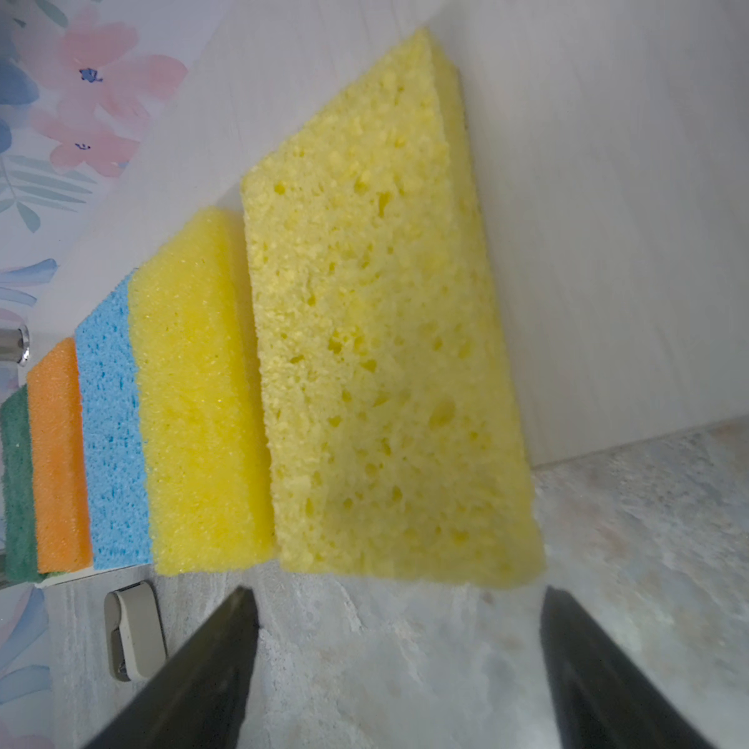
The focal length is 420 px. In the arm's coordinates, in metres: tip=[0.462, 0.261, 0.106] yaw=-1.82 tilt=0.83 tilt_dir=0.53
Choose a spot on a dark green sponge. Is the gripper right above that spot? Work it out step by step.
Dark green sponge: at (15, 417)
Where the gripper would land: (440, 584)
Error right in the picture ≈ -0.313 m
Error up in the picture ≈ 0.040 m
Picture right, in the arm's axes = (cos(yaw), sin(yaw)) = (cos(-1.82), sin(-1.82)) = (-0.247, -0.969)
Picture up, in the arm's axes = (-sin(yaw), cos(yaw)) = (0.969, -0.247)
Move = error right · picture right + error up · picture up = -0.313 · (-0.247, -0.969) + 0.040 · (0.969, -0.247) = (0.116, 0.293) m
Target = tip + move = (0.462, 0.261) + (0.116, 0.293) = (0.578, 0.554) m
Distance to move = √(0.116² + 0.293²) = 0.315 m
Lined up (within 0.02 m)? 0.315 ≥ 0.02, so no
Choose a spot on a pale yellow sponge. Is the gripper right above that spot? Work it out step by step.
Pale yellow sponge: at (402, 490)
Where the gripper would land: (440, 584)
Error right in the picture ≈ -0.001 m
Error up in the picture ≈ 0.024 m
Picture right, in the arm's axes = (cos(yaw), sin(yaw)) = (cos(-1.82), sin(-1.82)) = (-0.247, -0.969)
Picture up, in the arm's axes = (-sin(yaw), cos(yaw)) = (0.969, -0.247)
Move = error right · picture right + error up · picture up = -0.001 · (-0.247, -0.969) + 0.024 · (0.969, -0.247) = (0.024, -0.005) m
Target = tip + move = (0.462, 0.261) + (0.024, -0.005) = (0.486, 0.256) m
Distance to move = √(0.024² + (-0.005)²) = 0.025 m
Lined up (within 0.02 m)? 0.025 ≥ 0.02, so no
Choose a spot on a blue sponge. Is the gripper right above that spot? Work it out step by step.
Blue sponge: at (115, 474)
Where the gripper would land: (440, 584)
Error right in the picture ≈ -0.165 m
Error up in the picture ≈ 0.016 m
Picture right, in the arm's axes = (cos(yaw), sin(yaw)) = (cos(-1.82), sin(-1.82)) = (-0.247, -0.969)
Picture up, in the arm's axes = (-sin(yaw), cos(yaw)) = (0.969, -0.247)
Move = error right · picture right + error up · picture up = -0.165 · (-0.247, -0.969) + 0.016 · (0.969, -0.247) = (0.056, 0.156) m
Target = tip + move = (0.462, 0.261) + (0.056, 0.156) = (0.518, 0.417) m
Distance to move = √(0.056² + 0.156²) = 0.166 m
Lined up (within 0.02 m)? 0.166 ≥ 0.02, so no
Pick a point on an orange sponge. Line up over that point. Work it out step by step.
Orange sponge: at (53, 386)
Where the gripper would land: (440, 584)
Error right in the picture ≈ -0.239 m
Error up in the picture ≈ 0.057 m
Picture right, in the arm's axes = (cos(yaw), sin(yaw)) = (cos(-1.82), sin(-1.82)) = (-0.247, -0.969)
Picture up, in the arm's axes = (-sin(yaw), cos(yaw)) = (0.969, -0.247)
Move = error right · picture right + error up · picture up = -0.239 · (-0.247, -0.969) + 0.057 · (0.969, -0.247) = (0.114, 0.218) m
Target = tip + move = (0.462, 0.261) + (0.114, 0.218) = (0.576, 0.479) m
Distance to move = √(0.114² + 0.218²) = 0.246 m
Lined up already (within 0.02 m)? 0.246 ≥ 0.02, so no
